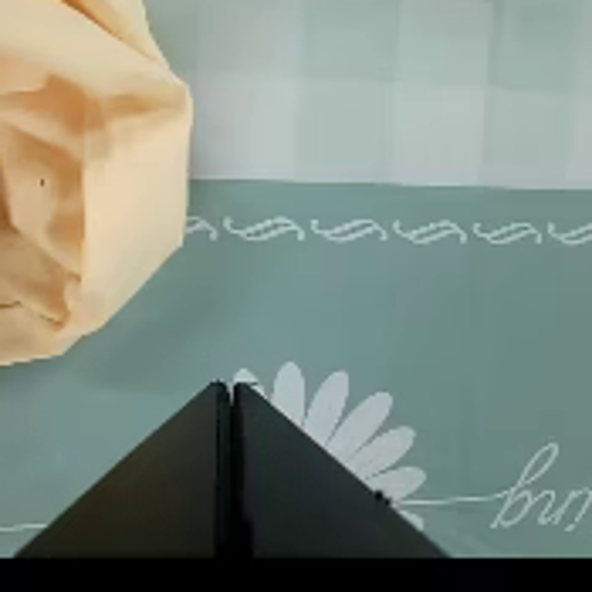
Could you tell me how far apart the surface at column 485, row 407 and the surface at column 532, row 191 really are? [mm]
About 92 millimetres.
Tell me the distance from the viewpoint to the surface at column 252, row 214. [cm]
I'd estimate 30.8 centimetres.
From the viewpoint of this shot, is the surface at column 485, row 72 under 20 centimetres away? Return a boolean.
false
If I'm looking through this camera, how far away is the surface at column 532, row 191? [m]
Its depth is about 0.341 metres.
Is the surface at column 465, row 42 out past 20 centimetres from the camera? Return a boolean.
true
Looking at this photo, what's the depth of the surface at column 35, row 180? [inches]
About 10.2 inches from the camera.
